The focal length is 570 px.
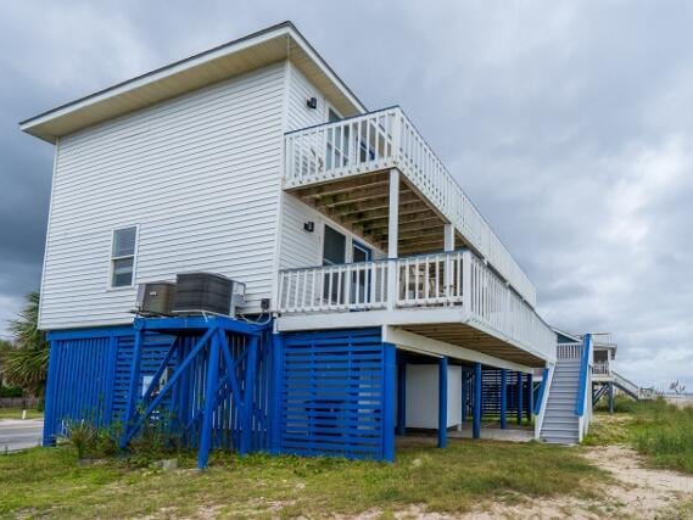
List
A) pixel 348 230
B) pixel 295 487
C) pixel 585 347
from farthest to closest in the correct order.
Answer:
pixel 585 347, pixel 348 230, pixel 295 487

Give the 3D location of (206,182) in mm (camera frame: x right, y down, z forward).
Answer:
(-3001, -1671, 12123)

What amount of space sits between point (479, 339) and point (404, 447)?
9.22ft

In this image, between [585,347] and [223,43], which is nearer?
[223,43]

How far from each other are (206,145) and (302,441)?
6.55m

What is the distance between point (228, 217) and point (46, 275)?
243 inches

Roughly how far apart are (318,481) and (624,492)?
4.06 m

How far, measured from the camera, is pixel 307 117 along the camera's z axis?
1211 cm

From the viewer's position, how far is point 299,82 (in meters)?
11.9

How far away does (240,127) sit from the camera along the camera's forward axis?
11.9 meters

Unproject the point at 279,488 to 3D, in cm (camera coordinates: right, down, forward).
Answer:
(-87, 297, 734)

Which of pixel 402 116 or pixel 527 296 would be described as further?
pixel 527 296

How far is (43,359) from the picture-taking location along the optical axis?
26.6 meters

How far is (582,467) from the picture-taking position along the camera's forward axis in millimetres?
9529

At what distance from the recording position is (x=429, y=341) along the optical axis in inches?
431

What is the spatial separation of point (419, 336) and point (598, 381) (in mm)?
27576

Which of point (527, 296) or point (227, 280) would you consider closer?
point (227, 280)

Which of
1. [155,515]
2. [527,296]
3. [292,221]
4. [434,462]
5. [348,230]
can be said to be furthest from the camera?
[527,296]

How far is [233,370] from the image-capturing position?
31.7 feet

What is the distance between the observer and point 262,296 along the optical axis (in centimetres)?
1070

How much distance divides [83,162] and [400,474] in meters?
11.3

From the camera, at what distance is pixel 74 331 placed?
13.7 meters

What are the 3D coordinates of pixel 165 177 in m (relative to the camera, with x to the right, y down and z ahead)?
(-4.11, -1.88, 12.81)
